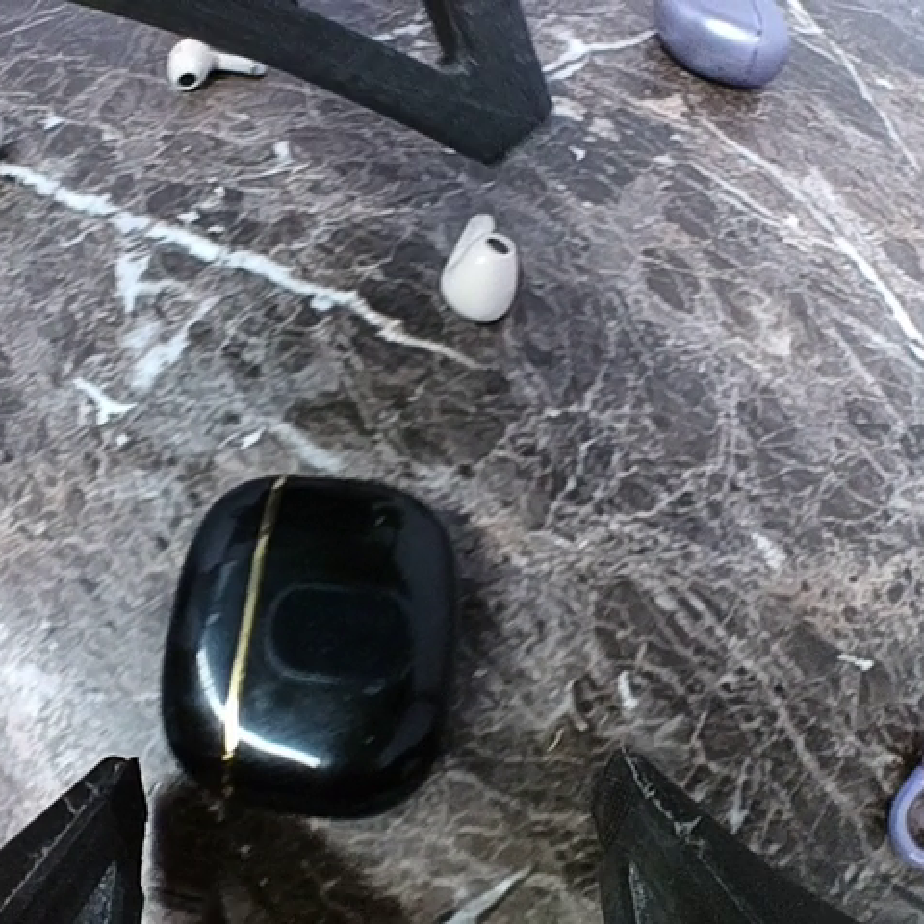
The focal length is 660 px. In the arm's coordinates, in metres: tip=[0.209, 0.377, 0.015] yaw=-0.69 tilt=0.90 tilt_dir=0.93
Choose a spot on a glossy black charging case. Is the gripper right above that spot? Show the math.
Glossy black charging case: pixel (312, 634)
Going straight down, the gripper lands at: (371, 798)
Offset right in the picture: about -0.007 m
Offset up in the picture: about 0.024 m
Picture right, in the arm's axes = (cos(yaw), sin(yaw)) = (cos(-0.69), sin(-0.69)) = (0.771, -0.637)
Picture up, in the arm's axes = (-sin(yaw), cos(yaw)) = (0.637, 0.771)
Move = offset right * picture right + offset up * picture up = -0.007 * (0.771, -0.637) + 0.024 * (0.637, 0.771) = (0.010, 0.023) m
Target = tip + move = (0.209, 0.377) + (0.010, 0.023) = (0.219, 0.400) m
Distance to move = sqrt(0.010^2 + 0.023^2) = 0.025 m
Lined up (within 0.02 m)? 0.025 >= 0.02, so no
